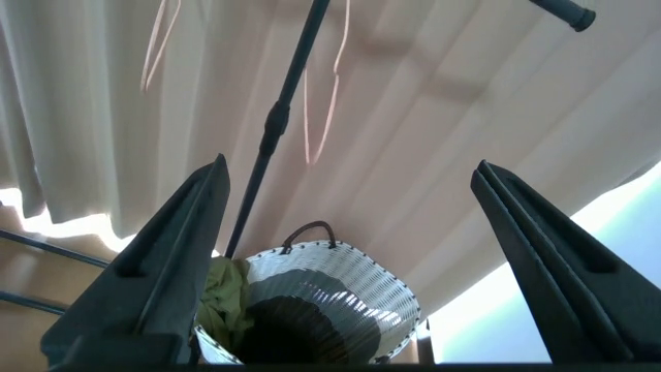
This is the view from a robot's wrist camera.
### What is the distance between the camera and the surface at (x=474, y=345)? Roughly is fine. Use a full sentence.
The picture puts the surface at (x=474, y=345) at a depth of 102 centimeters.

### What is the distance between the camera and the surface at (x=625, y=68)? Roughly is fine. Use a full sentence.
The picture puts the surface at (x=625, y=68) at a depth of 65 centimeters.

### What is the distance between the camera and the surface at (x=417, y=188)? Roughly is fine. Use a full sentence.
The picture puts the surface at (x=417, y=188) at a depth of 95 centimeters.

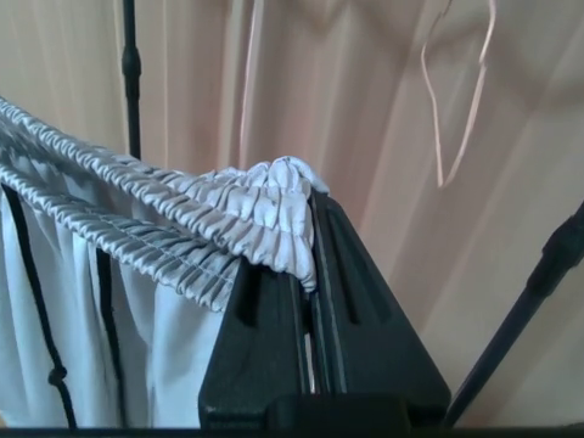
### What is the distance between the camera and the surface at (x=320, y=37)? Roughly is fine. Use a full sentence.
The picture puts the surface at (x=320, y=37) at a depth of 66 centimeters.

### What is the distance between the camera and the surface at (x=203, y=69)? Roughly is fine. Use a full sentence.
The picture puts the surface at (x=203, y=69) at a depth of 74 centimeters.

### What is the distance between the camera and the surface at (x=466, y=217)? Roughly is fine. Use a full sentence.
The picture puts the surface at (x=466, y=217) at a depth of 69 centimeters.

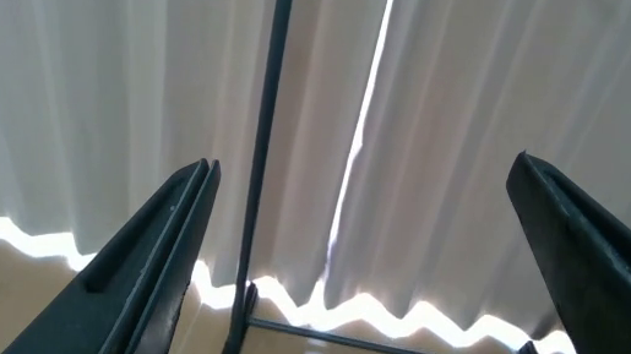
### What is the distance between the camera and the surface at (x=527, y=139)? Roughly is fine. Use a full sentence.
The picture puts the surface at (x=527, y=139) at a depth of 80 centimeters.

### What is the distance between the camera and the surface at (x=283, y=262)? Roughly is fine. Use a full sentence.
The picture puts the surface at (x=283, y=262) at a depth of 102 centimeters.

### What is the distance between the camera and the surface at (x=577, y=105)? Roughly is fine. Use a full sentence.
The picture puts the surface at (x=577, y=105) at a depth of 75 centimeters.

